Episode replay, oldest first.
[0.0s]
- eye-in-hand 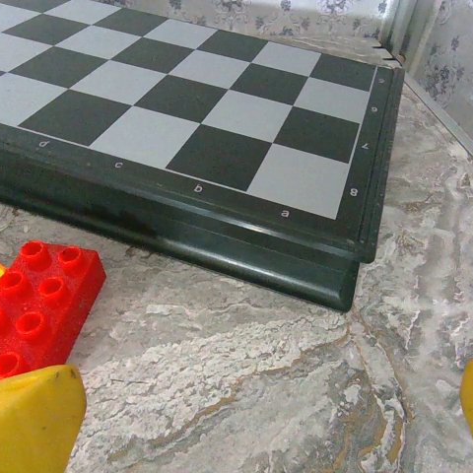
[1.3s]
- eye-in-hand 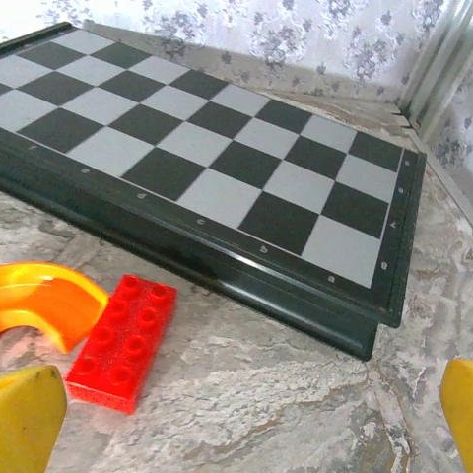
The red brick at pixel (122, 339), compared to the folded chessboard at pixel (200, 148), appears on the left side in the image.
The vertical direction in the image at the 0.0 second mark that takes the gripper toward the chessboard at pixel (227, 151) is up.
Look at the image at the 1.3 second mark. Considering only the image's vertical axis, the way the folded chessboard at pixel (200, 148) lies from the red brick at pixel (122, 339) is up.
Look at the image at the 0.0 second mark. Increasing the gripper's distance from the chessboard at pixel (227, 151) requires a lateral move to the right.
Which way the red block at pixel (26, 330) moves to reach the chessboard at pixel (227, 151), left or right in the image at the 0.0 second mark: right.
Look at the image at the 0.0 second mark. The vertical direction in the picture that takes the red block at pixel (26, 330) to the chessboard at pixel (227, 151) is up.
